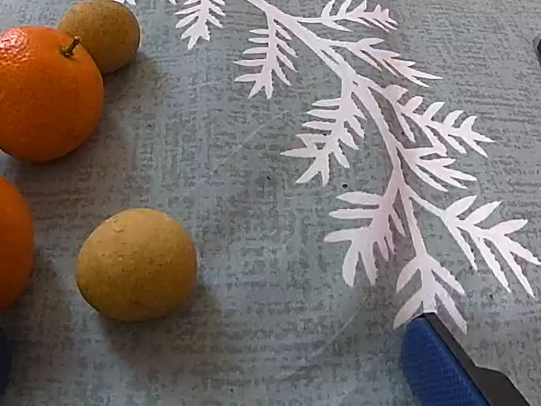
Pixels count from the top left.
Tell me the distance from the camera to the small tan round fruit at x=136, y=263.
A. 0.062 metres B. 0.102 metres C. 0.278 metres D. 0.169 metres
B
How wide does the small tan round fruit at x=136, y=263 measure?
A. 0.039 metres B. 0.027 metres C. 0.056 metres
B
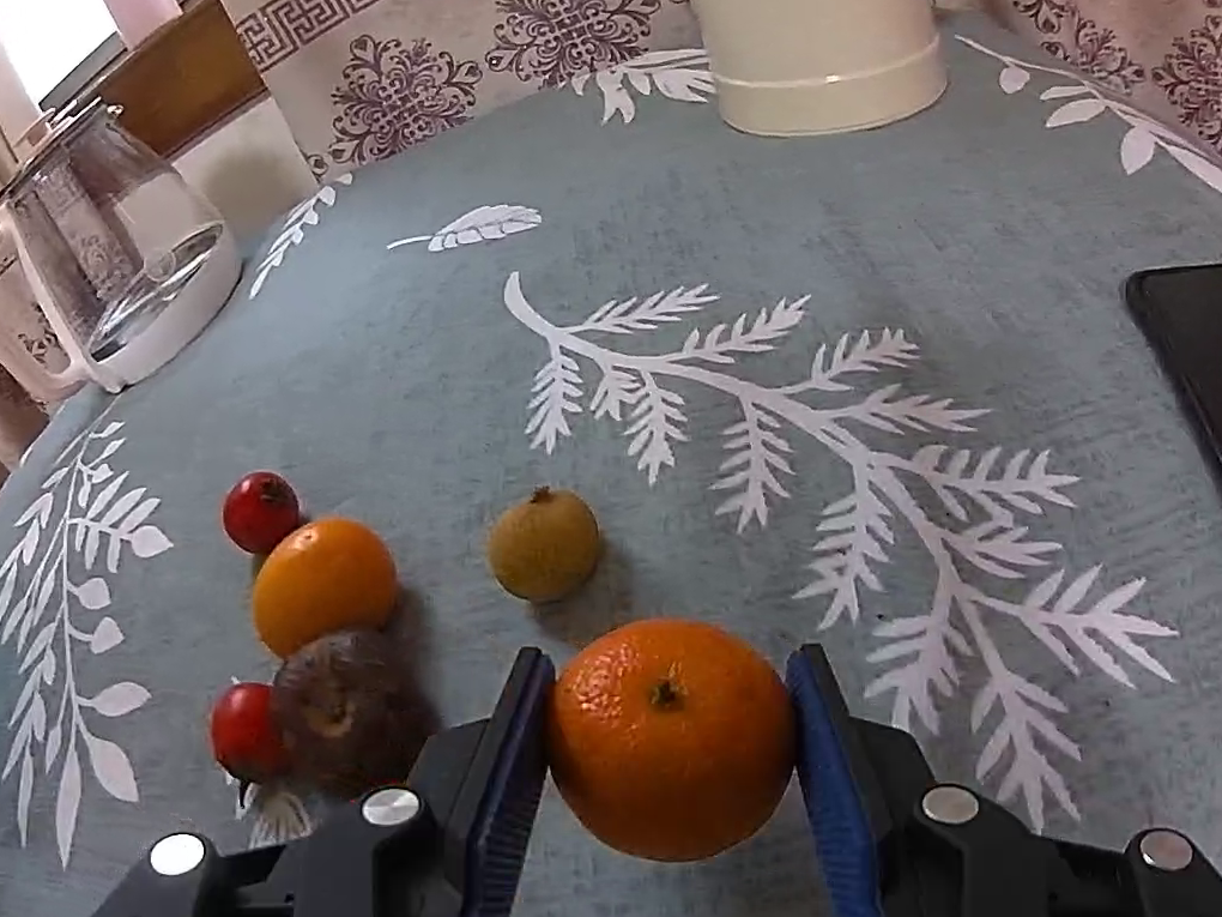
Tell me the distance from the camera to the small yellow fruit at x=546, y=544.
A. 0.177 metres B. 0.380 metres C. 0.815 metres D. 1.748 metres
A
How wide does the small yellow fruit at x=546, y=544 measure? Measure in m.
0.029 metres.
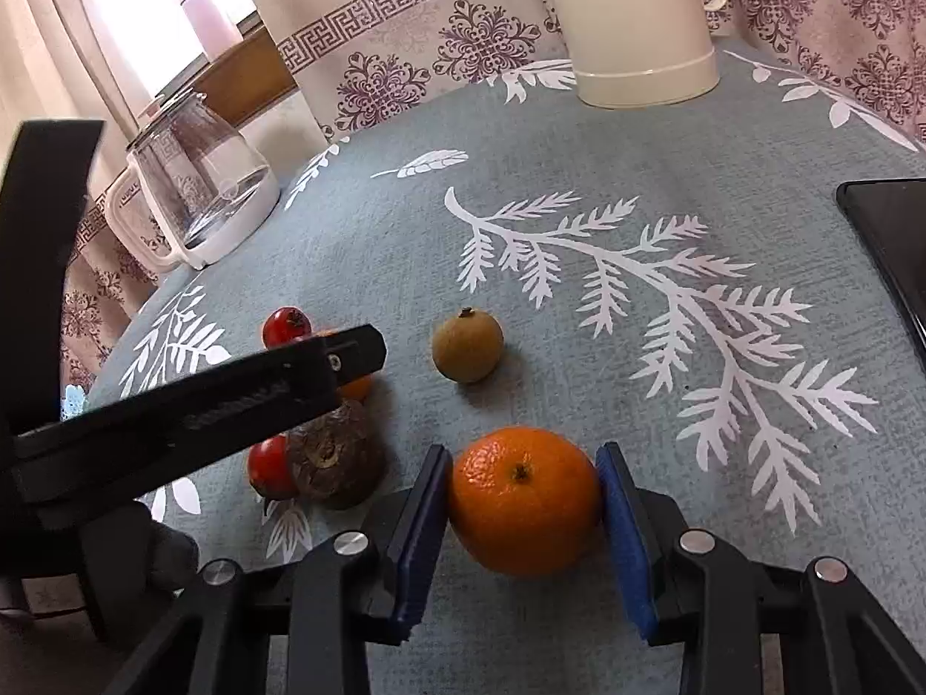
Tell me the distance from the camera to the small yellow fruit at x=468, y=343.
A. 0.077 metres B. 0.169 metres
B
